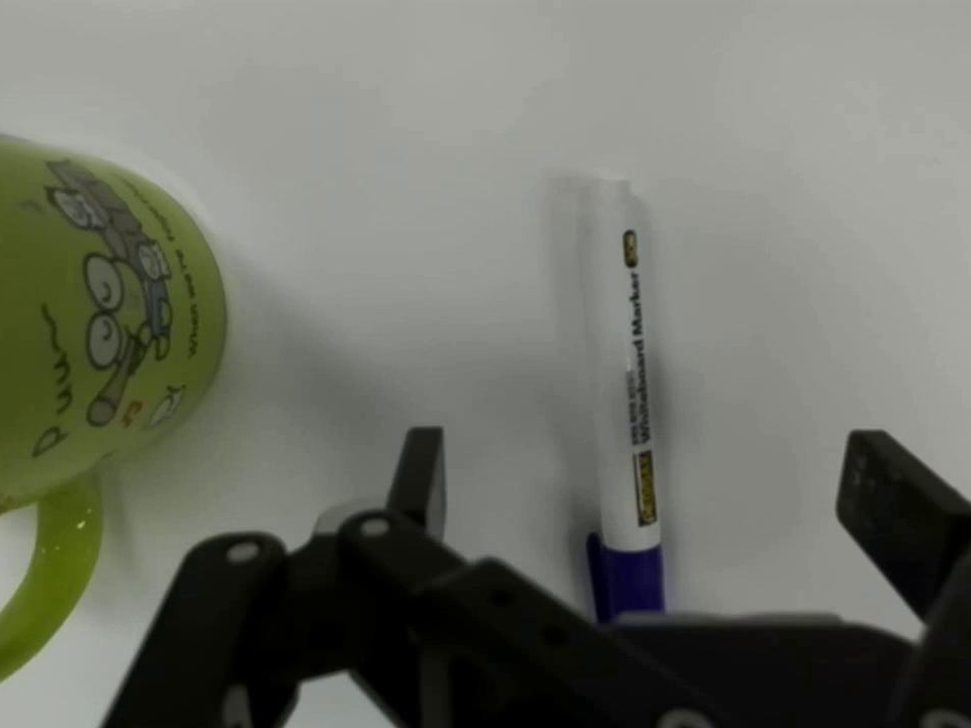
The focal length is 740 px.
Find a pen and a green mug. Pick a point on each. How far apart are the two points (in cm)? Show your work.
Pen: pixel (628, 383), depth ~ 18.8 cm
Green mug: pixel (50, 304), depth ~ 13.0 cm
Gap across the image ~ 11.2 cm
Depth gap = 18.8 - 13.0 = 5.8 cm
Straight-line distance = sqrt(gap across the image**2 + depth gap**2) = sqrt(11.2**2 + 5.8**2) = 12.6 cm
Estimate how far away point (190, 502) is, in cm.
21.3
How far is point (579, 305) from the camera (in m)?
0.20
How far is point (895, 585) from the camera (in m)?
0.14
